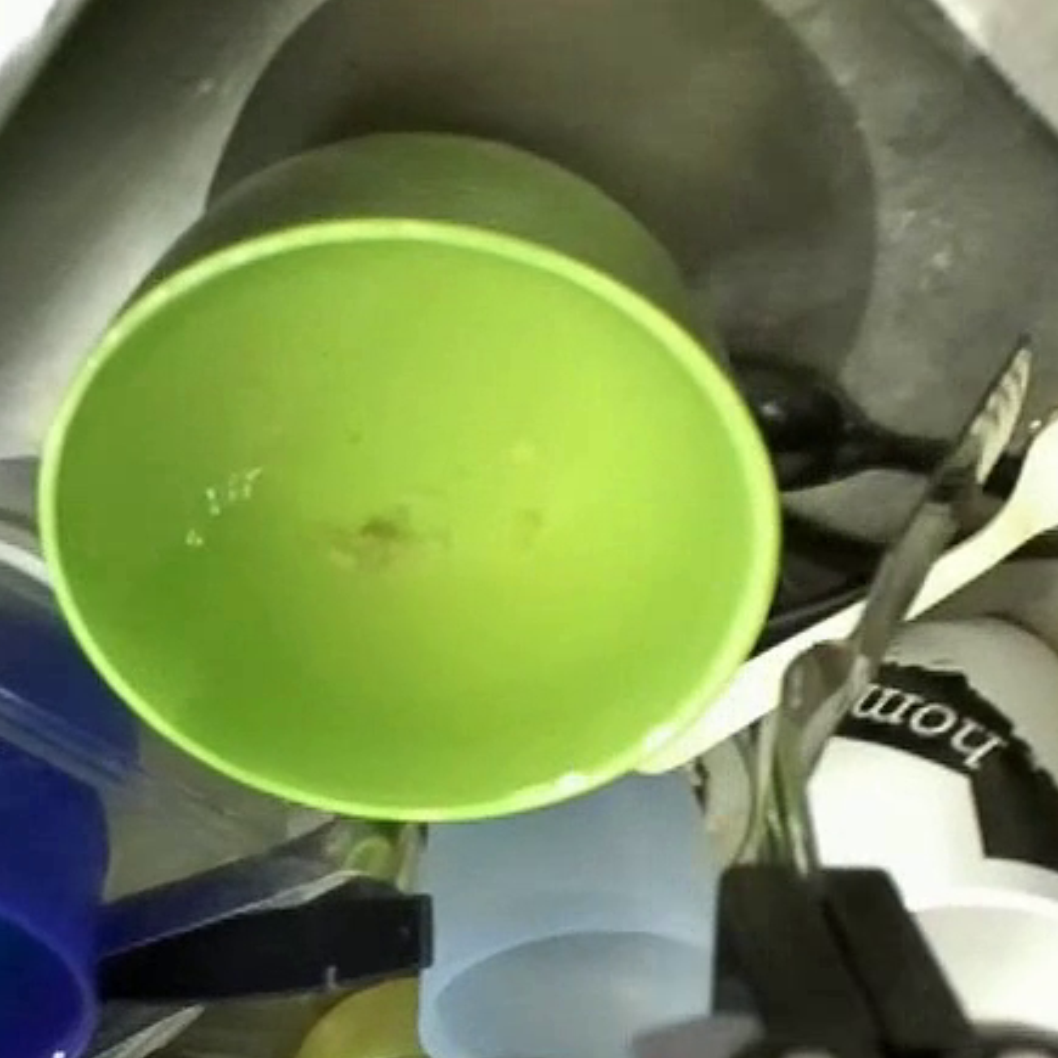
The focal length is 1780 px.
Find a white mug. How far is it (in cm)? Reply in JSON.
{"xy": [966, 786], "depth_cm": 40.8}
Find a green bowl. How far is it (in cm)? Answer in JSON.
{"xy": [404, 463], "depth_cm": 38.5}
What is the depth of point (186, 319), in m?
0.332
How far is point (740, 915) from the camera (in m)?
0.160
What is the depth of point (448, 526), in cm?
39.8
